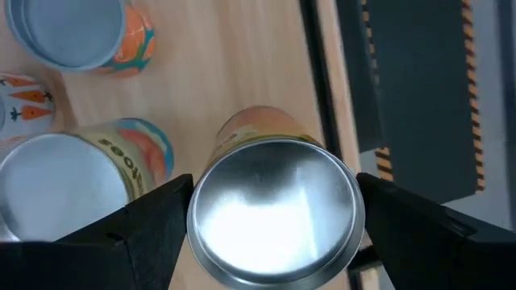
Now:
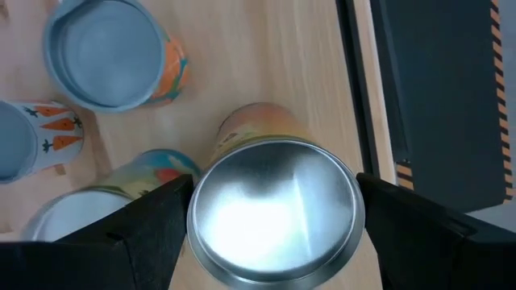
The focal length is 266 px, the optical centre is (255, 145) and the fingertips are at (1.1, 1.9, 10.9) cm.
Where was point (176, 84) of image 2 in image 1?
[141, 53]
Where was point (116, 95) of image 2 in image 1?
[77, 55]
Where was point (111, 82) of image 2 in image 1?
[74, 41]
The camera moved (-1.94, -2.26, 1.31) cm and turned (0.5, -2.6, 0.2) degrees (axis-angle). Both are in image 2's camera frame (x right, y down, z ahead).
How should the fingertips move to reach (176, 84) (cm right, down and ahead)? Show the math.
Same point in image 1: (141, 53)
Lens distortion: small, but the parallax is too slight for a reliable depth
Depth by eye ≈ 18.0 cm
Right of the camera = (x - centre x) * depth / focal length = (176 - 255) * 18.0 / 266 = -5.3 cm
Down from the camera = (y - centre y) * depth / focal length = (84 - 145) * 18.0 / 266 = -4.1 cm
Offset = (right, down, depth) - fingertips = (-5.3, -4.1, 18.0) - (1.1, 1.9, 10.9) = (-6.4, -6.0, 7.1) cm
Between the fingers? no
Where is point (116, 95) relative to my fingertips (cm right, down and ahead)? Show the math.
Same point in image 1: (77, 55)
Lens distortion: small
Corrected for the turn = (77, 55) rotated by (-0.5, 2.6, -0.2) degrees = (94, 61)
Parallax in y = 61 - 95 = -34 px
Pixels from centre = 61 - 145 = -84 px
Depth = (focal length * move down - pixels from centre * move ahead) / parallax = (266 * (-2.26) - (-84) * 1.31) / (-34) = (-601.16 - (-110.04)) / (-34) = -491.12 / (-34) = 14.4 cm
Right of the camera = (x - centre x) * depth / focal length = (116 - 255) * 14.4 / 266 = -7.5 cm
Down from the camera = (y - centre y) * depth / focal length = (95 - 145) * 14.4 / 266 = -2.7 cm
Offset = (right, down, depth) - fingertips = (-7.5, -2.7, 14.4) - (1.1, 1.9, 10.9) = (-8.6, -4.6, 3.5) cm
Between the fingers? no
